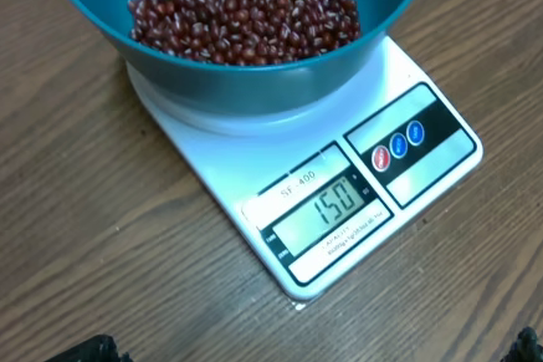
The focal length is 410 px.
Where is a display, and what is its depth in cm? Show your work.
Location: (333, 204)
Opposite edges: (282, 242), (354, 188)
Size in the image = sqrt((354 - 282)^2 + (242 - 188)^2) = 90 px
Real size ≈ 5.2 cm
Depth = focal length * real size / size in the image = 410 * 5.2 / 90 = 23.7 cm
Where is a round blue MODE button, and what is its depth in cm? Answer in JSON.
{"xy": [415, 133], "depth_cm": 24.5}
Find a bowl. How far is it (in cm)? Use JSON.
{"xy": [216, 88], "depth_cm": 16.8}
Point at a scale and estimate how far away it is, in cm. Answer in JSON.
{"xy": [322, 173], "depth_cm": 22.9}
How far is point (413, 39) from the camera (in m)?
0.292
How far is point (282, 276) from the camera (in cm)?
21.2
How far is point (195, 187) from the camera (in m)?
0.241
